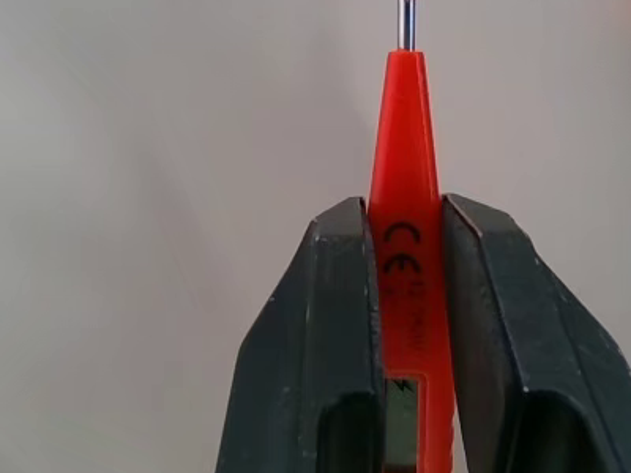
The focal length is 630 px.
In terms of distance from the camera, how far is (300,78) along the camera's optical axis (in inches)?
5.10

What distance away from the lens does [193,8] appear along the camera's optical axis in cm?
13.3

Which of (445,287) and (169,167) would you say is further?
(169,167)

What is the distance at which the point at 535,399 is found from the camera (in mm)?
63

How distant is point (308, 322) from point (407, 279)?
0.028 meters

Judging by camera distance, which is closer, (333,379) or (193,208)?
(333,379)

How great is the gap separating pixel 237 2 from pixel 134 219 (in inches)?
2.01

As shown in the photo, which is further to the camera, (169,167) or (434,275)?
(169,167)

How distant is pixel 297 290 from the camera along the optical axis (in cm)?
7.6

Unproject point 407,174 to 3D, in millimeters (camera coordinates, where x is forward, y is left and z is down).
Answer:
(94, -14, -9)

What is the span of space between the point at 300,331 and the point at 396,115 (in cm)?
4.0

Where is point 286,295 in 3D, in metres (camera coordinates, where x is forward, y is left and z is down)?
(0.076, 0.003, 0.007)

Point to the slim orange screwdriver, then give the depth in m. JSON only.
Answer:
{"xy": [406, 281], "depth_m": 0.094}

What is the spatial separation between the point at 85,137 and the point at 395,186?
0.072 m

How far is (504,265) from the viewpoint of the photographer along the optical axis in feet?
0.247

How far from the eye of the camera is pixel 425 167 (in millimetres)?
94

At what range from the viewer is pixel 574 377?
0.208 feet

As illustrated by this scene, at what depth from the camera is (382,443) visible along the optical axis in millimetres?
64
